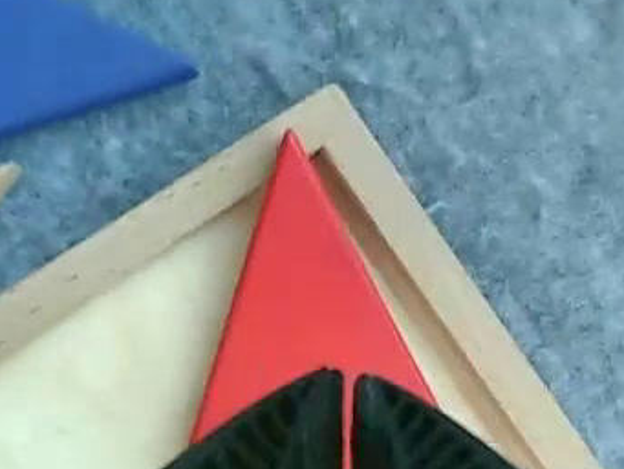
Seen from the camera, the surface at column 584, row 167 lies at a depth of 17.1 centimeters.
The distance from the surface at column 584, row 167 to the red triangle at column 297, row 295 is 6.9 centimeters.
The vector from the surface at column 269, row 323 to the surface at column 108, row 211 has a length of 3.9 centimeters.
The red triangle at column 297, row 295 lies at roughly 15.0 centimeters from the camera.
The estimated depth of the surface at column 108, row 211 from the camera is 16.3 centimeters.
